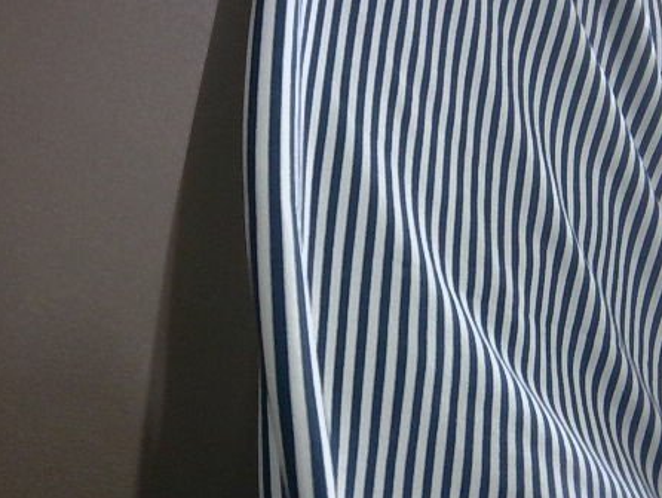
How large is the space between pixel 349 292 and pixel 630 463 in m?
0.129

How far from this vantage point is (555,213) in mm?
252

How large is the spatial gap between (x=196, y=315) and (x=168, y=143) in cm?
4.6

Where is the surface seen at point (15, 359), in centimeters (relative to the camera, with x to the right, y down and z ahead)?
(-7.1, 2.5, 15.0)

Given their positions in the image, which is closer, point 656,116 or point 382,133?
point 382,133

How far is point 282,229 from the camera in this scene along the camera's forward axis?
0.530 feet

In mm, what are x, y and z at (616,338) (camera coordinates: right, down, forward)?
(104, 32, 260)

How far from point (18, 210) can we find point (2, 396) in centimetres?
4.2

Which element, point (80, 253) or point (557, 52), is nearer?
point (80, 253)

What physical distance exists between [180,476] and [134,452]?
0.044 ft

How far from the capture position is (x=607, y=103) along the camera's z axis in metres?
0.278

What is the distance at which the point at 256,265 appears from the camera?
0.159 metres

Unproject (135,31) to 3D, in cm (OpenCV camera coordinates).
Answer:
(-5.1, -5.7, 17.9)

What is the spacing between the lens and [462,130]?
0.773 ft

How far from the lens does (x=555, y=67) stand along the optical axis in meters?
0.267

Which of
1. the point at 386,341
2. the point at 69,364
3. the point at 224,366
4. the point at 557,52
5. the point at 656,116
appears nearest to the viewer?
the point at 69,364

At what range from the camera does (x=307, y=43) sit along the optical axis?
203 mm

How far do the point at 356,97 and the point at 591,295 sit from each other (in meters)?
0.115

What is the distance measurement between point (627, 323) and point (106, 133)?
201 mm

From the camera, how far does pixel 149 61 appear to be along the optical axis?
0.589 feet

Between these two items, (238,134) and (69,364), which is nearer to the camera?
(69,364)

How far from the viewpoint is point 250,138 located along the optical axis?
17.4 centimetres

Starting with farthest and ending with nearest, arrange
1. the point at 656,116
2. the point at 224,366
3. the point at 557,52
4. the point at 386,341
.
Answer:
the point at 656,116, the point at 557,52, the point at 386,341, the point at 224,366
